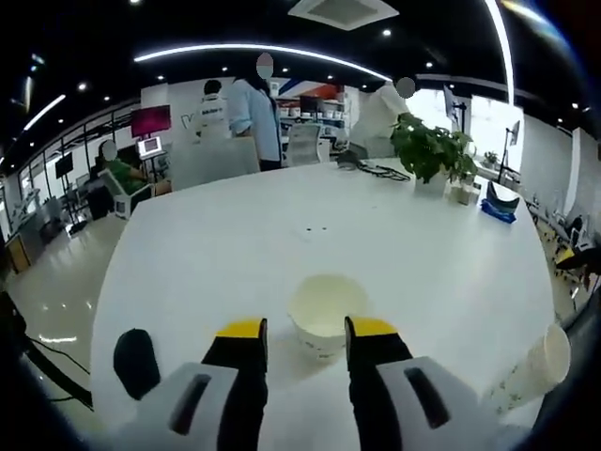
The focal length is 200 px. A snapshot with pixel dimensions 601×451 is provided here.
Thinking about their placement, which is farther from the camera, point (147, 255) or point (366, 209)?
point (366, 209)

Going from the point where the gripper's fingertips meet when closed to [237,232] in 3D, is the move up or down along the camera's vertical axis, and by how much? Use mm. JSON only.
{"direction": "up", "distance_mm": 35}

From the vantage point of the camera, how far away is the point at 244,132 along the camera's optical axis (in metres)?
1.066

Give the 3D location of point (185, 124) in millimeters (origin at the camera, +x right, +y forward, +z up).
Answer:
(-2577, 3337, 2188)

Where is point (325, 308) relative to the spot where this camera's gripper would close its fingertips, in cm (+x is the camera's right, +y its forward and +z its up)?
(2.0, 3.7, -2.1)

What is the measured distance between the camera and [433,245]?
1.230 feet

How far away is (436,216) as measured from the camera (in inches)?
19.84

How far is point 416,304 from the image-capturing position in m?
0.243

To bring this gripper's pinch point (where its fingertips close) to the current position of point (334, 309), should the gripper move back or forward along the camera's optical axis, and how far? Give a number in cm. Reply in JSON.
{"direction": "forward", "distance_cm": 3.6}

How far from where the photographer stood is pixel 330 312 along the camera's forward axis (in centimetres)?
15.8

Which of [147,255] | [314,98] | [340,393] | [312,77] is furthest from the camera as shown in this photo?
[312,77]

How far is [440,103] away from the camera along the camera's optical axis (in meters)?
3.648

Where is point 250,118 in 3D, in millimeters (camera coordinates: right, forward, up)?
(-335, 1070, 657)

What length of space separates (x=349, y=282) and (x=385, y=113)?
4.929 ft

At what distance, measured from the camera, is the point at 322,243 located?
39.1 cm

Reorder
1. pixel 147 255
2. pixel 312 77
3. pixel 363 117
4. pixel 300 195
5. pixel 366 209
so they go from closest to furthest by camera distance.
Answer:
pixel 147 255 < pixel 366 209 < pixel 300 195 < pixel 363 117 < pixel 312 77

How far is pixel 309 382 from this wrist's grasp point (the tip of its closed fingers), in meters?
0.119

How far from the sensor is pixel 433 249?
36.1 centimetres

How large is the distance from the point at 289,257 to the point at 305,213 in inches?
7.36

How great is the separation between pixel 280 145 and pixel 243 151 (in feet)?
1.832

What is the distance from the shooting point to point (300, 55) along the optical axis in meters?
3.464

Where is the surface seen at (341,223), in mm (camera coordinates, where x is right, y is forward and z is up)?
(87, 468, 6)

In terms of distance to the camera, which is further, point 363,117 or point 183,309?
point 363,117

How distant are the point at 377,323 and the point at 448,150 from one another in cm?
73.6

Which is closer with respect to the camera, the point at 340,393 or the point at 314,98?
the point at 340,393

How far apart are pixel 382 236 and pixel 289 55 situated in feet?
16.550

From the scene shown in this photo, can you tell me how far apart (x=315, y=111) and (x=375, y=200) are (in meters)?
3.784
